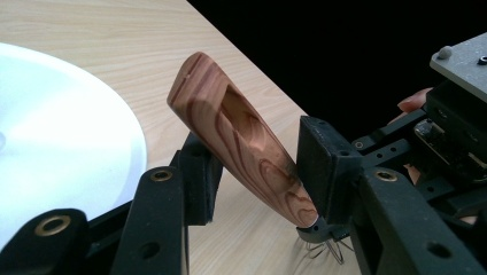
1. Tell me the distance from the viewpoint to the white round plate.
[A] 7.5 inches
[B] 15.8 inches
A
